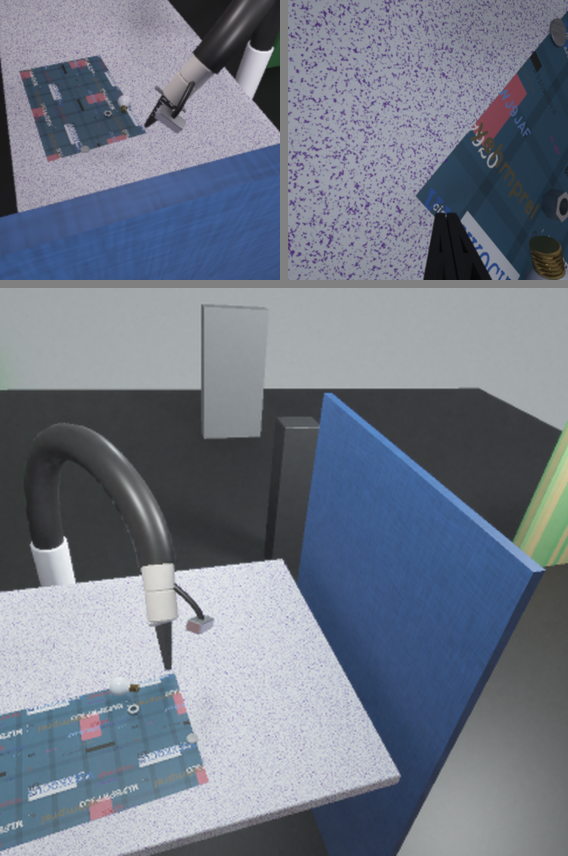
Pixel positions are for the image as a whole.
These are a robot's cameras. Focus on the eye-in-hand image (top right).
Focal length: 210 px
How far is the coin at (557, 33) from the fingertips, broken down into sideways, up-down and forward-back?
9.2 centimetres to the right, then 8.7 centimetres up, then 10.7 centimetres forward
How far forward, along the gripper's axis, is the nut at (553, 204) from the tips of the jaws?
About 5.0 centimetres
Does the nut at (553, 204) lie left or right of the jaws?
Right
